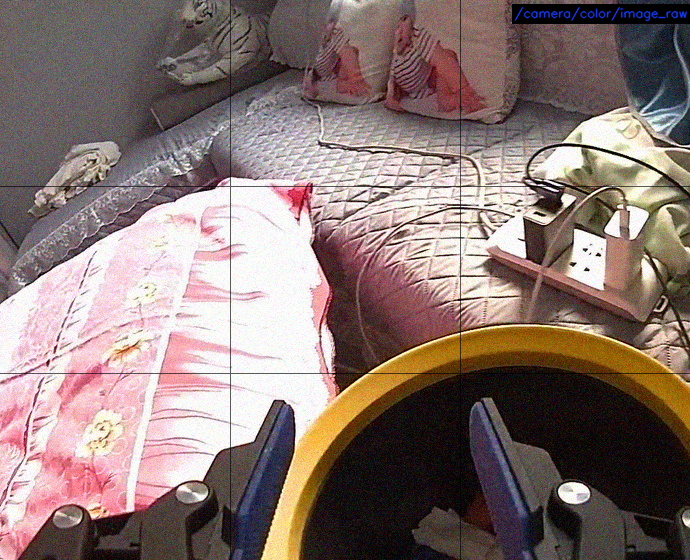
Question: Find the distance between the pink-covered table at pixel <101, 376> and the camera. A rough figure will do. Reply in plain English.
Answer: Estimated at 337 mm.

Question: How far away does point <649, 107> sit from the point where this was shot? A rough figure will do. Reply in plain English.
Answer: Roughly 469 mm from the viewpoint.

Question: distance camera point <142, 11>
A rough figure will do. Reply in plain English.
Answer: It's roughly 1852 mm from the lens.

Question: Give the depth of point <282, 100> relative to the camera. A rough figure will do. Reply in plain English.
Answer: Roughly 1482 mm.

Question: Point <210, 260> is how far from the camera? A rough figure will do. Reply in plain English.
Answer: Around 450 mm.

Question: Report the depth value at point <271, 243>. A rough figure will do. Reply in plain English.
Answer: 504 mm from the camera.

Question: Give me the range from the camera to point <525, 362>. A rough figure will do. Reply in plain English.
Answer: The depth is 261 mm.

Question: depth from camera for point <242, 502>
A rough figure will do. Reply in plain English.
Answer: The camera is 78 mm from point <242, 502>.

